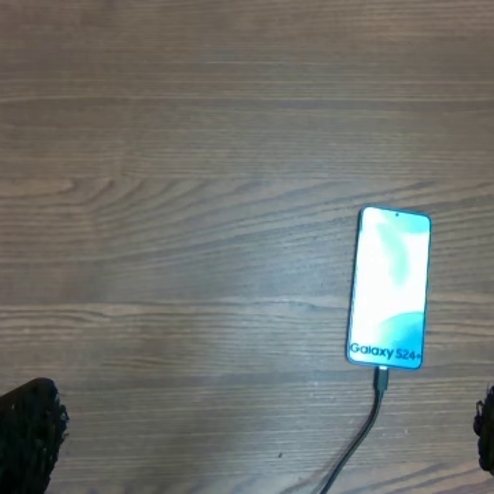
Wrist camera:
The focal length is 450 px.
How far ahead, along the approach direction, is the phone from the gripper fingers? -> Approx. 12.3 in.
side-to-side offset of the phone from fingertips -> Right: 4.3 in.
